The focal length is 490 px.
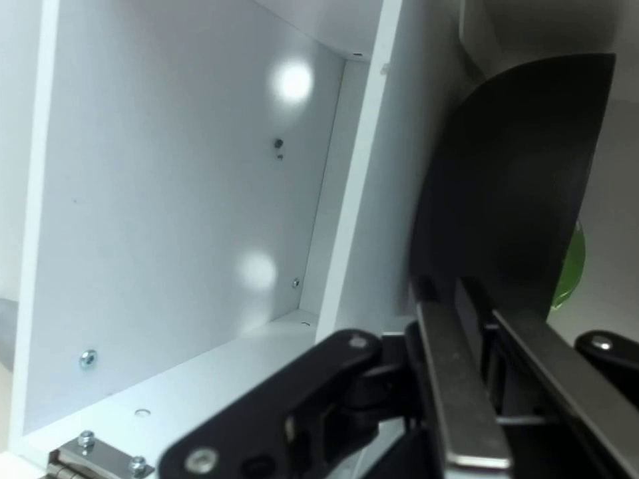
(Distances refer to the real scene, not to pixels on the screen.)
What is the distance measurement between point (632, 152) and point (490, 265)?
9.75 inches

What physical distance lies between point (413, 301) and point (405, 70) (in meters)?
0.13

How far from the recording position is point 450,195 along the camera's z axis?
0.21 meters

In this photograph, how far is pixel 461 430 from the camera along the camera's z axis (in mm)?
78

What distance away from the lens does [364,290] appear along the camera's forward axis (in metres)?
0.19

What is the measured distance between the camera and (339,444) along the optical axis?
0.11 meters

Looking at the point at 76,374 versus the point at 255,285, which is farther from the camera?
the point at 255,285

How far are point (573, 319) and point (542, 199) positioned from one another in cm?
26.9

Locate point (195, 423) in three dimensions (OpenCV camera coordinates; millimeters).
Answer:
(-69, 103, 279)

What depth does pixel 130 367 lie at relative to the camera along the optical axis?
29.3cm

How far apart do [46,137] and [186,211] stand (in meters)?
0.10

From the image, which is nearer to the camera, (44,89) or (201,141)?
(44,89)

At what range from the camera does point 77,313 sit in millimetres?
251

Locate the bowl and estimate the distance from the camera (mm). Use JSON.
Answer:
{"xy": [512, 165], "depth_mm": 192}

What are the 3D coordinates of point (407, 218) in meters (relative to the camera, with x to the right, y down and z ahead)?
(0.038, -0.009, 0.210)

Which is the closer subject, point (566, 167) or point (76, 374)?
point (566, 167)

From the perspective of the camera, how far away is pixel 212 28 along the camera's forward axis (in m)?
0.28

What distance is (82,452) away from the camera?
0.770 feet
